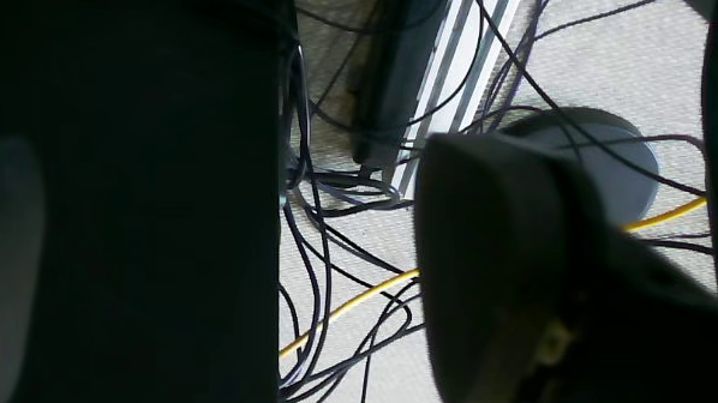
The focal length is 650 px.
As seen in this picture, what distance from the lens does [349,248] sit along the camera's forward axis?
2.609ft

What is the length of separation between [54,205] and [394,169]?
0.44 m

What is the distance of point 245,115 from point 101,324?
0.22 meters

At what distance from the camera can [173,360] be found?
0.30 metres

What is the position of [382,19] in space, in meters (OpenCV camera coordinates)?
(0.020, -0.177, 0.653)

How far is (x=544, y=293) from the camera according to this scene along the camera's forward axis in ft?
0.26

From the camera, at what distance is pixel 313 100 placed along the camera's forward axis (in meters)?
0.71

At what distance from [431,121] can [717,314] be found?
653mm

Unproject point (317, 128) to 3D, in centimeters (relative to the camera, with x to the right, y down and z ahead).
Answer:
(-4.8, -8.0, 72.8)

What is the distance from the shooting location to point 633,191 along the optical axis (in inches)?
29.89

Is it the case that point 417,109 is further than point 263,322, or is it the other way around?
point 417,109

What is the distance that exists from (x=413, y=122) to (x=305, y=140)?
114 mm

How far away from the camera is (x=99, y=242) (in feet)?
1.13

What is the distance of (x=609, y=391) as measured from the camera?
0.269 feet

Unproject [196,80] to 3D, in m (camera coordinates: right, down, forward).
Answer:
(-0.127, -0.094, 0.496)

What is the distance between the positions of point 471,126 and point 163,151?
0.40 meters

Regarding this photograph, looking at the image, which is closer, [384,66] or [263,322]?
[263,322]

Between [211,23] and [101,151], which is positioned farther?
[211,23]

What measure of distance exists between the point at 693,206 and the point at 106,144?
0.66 m

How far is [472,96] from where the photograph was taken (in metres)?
0.71

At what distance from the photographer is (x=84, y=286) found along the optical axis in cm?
31.8
